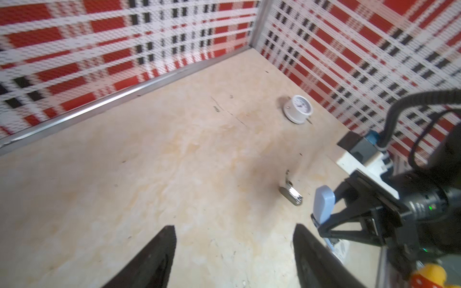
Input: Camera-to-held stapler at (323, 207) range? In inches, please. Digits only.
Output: 9.3
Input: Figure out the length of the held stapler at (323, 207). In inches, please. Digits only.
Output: 2.3
